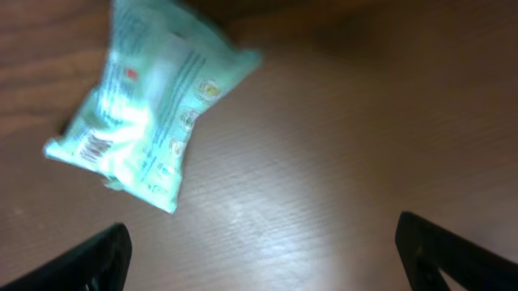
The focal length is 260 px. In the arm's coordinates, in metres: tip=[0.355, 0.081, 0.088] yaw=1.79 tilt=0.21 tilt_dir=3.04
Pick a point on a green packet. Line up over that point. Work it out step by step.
Green packet: pixel (175, 67)
Where the gripper would land: (248, 160)
Error right in the picture ≈ -0.038 m
Error up in the picture ≈ 0.064 m
Picture right, in the arm's axes = (cos(yaw), sin(yaw)) = (cos(1.79), sin(1.79)) = (-0.217, 0.976)
Picture up, in the arm's axes = (-sin(yaw), cos(yaw)) = (-0.976, -0.217)
Move = error right × picture right + error up × picture up = -0.038 × (-0.217, 0.976) + 0.064 × (-0.976, -0.217) = (-0.054, -0.051) m
Target = tip + move = (0.355, 0.081) + (-0.054, -0.051) = (0.301, 0.030) m
Distance to move = √((-0.054)² + (-0.051)²) = 0.074 m
Already lined up (within 0.02 m)? 0.074 ≥ 0.02, so no
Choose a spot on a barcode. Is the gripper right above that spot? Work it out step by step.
Barcode: pixel (98, 145)
Where the gripper would land: (248, 160)
Error right in the picture ≈ -0.092 m
Error up in the picture ≈ 0.018 m
Picture right, in the arm's axes = (cos(yaw), sin(yaw)) = (cos(1.79), sin(1.79)) = (-0.217, 0.976)
Picture up, in the arm's axes = (-sin(yaw), cos(yaw)) = (-0.976, -0.217)
Move = error right × picture right + error up × picture up = -0.092 × (-0.217, 0.976) + 0.018 × (-0.976, -0.217) = (0.002, -0.094) m
Target = tip + move = (0.355, 0.081) + (0.002, -0.094) = (0.357, -0.013) m
Distance to move = √(0.002² + (-0.094)²) = 0.094 m
Lined up (within 0.02 m)? 0.094 ≥ 0.02, so no
